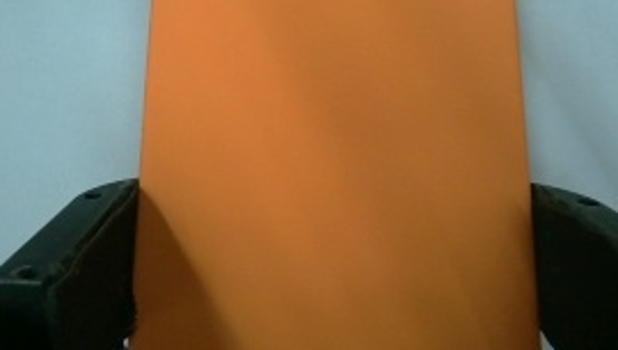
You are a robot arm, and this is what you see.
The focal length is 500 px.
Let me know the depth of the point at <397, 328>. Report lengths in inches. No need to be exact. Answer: about 3 in
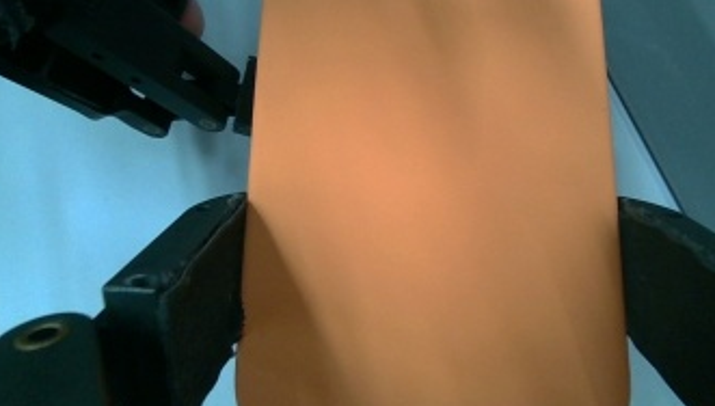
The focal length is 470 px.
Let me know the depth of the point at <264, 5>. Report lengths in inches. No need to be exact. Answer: about 4 in
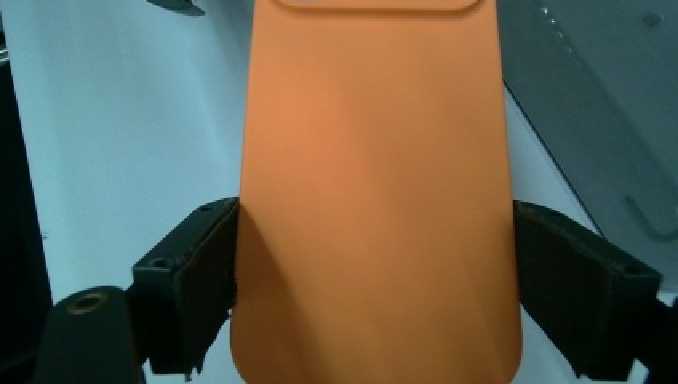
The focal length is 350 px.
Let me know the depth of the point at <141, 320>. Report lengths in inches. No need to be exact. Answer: about 2 in
